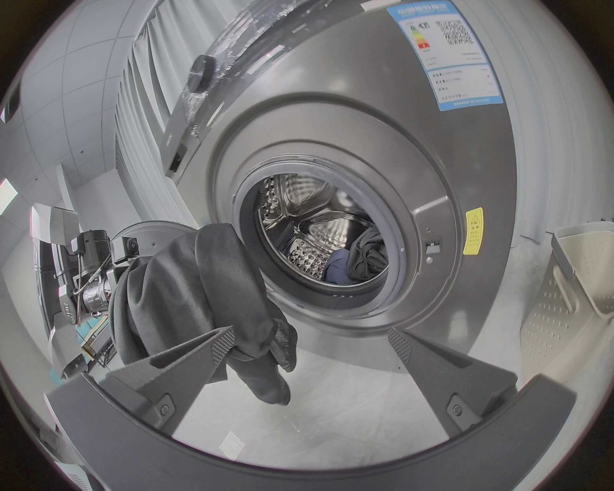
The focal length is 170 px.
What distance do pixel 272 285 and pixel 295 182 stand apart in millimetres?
349

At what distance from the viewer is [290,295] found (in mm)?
390

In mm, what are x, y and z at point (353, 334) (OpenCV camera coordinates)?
(106, 207, 349)

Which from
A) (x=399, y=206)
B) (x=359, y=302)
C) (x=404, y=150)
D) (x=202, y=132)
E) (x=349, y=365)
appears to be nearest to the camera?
(x=404, y=150)

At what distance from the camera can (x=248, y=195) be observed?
26.5 cm

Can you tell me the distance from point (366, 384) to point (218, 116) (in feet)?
2.39

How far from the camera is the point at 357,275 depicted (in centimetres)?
36.2

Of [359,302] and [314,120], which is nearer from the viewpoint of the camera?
[314,120]

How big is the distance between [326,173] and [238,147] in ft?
0.47

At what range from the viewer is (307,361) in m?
0.56

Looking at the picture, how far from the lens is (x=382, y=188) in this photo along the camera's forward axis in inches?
6.49

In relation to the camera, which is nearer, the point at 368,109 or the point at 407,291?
the point at 368,109

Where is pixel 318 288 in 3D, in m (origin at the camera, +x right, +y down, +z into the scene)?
(0.029, 0.110, 0.413)

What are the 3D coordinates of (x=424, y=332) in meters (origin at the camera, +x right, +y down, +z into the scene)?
(0.211, 0.158, 0.239)

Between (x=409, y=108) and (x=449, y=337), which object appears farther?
(x=449, y=337)

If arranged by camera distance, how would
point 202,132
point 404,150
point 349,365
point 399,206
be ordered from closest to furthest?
1. point 404,150
2. point 399,206
3. point 202,132
4. point 349,365

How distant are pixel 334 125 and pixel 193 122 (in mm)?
236

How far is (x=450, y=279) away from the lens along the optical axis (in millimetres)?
171

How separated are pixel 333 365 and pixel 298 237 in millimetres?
499

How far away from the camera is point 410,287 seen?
0.21 m

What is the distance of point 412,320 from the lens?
0.24m

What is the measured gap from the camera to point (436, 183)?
0.429 feet

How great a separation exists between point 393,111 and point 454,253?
0.538 ft
